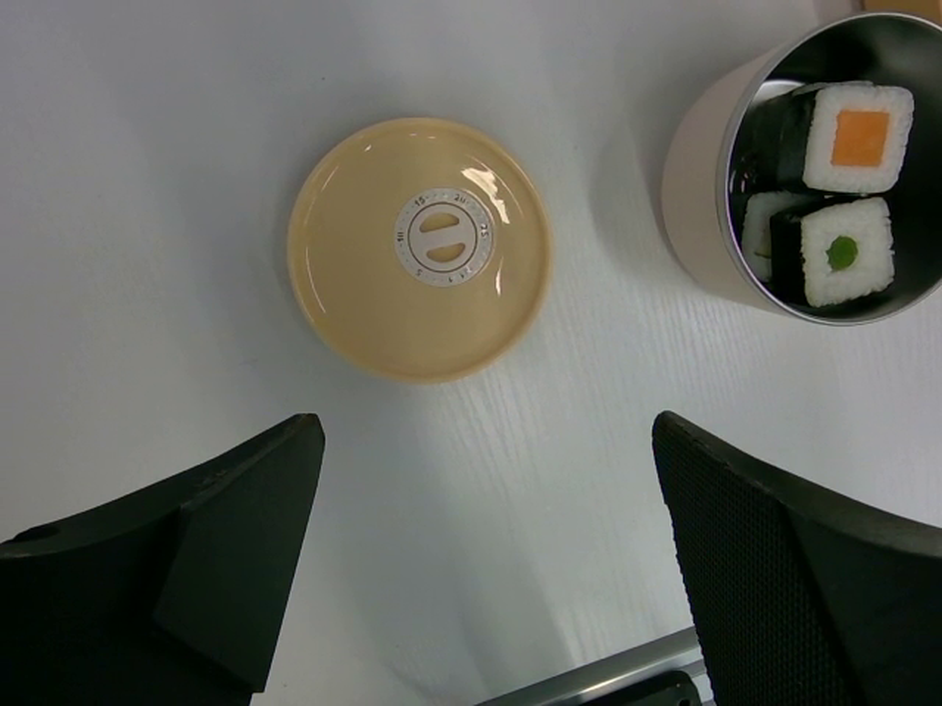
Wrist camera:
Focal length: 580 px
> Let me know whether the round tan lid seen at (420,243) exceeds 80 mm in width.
Yes
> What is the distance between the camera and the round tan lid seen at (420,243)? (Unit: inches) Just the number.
10.0
